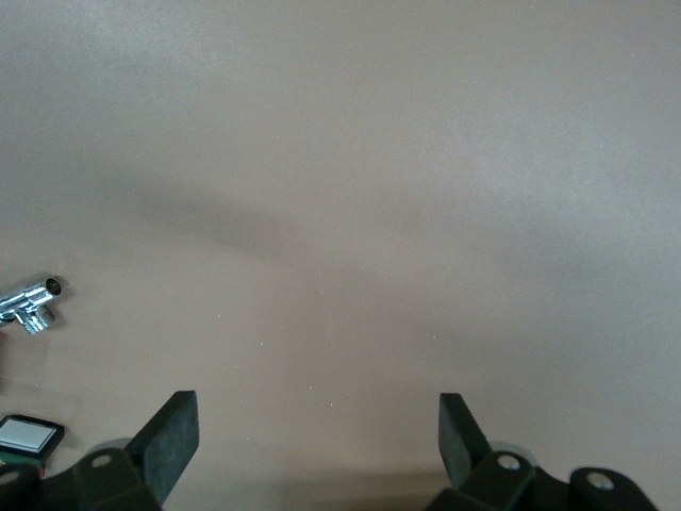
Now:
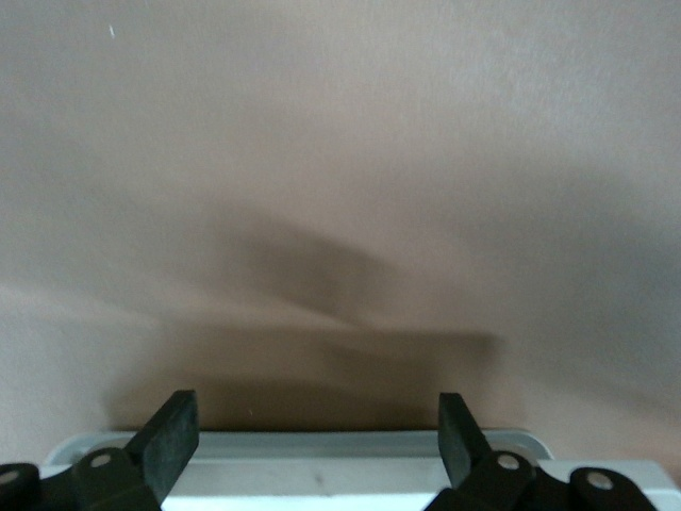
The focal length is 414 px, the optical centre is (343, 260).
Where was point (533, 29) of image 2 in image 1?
[506, 389]
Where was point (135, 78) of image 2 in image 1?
[338, 418]
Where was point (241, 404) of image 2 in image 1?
out of view
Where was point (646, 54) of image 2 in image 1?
[553, 393]
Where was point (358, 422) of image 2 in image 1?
out of view
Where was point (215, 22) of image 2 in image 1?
[375, 397]
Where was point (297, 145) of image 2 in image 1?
[407, 436]
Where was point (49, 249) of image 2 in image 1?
[283, 485]
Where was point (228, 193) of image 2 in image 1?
[374, 456]
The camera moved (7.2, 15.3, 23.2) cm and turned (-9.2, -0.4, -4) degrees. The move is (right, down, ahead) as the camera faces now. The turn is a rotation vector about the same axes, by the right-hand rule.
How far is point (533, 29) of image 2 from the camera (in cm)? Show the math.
Same point in image 1: (506, 389)
Lens distortion: small
With the camera's turn undone = (506, 389) rotated by (9.2, 0.4, 4) degrees = (496, 330)
Disparity in y = 330 - 29 = 301 px
Pixels from centre = 330 - 260 = 70 px
Depth = (focal length * move down - pixels from centre * move ahead) / disparity = (414 * 15.3 - 70 * 23.2) / 301 = (6334.2 - 1624) / 301 = 4710.2 / 301 = 15.6 cm
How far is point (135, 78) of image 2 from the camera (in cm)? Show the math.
Same point in image 1: (338, 418)
Lens distortion: small
With the camera's turn undone = (338, 418) rotated by (9.2, 0.4, 4) degrees = (333, 345)
Disparity in y = 345 - 78 = 267 px
Pixels from centre = 345 - 260 = 85 px
Depth = (focal length * move down - pixels from centre * move ahead) / disparity = (414 * 15.3 - 85 * 23.2) / 267 = (6334.2 - 1972) / 267 = 4362.2 / 267 = 16.3 cm
